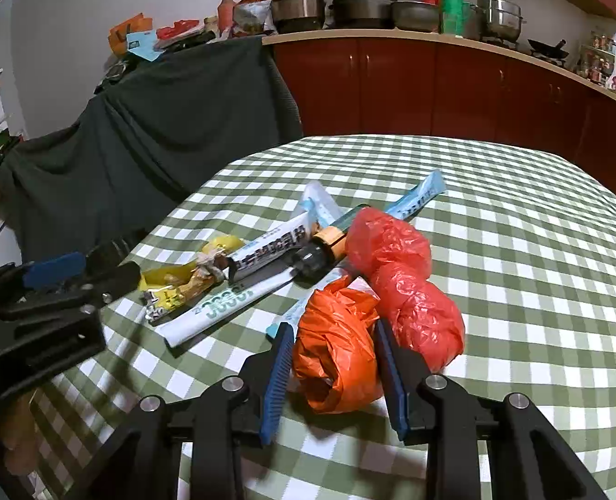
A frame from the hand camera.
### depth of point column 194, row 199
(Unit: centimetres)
28.3 cm or so.

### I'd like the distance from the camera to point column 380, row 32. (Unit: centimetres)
About 87.3 cm.

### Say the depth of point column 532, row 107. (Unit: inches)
Estimated at 37.6 in.

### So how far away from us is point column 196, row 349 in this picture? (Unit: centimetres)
Roughly 15.3 cm from the viewpoint.

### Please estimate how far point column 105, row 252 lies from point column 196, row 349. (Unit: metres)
Approximately 0.369 m.

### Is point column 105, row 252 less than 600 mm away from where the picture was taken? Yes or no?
yes

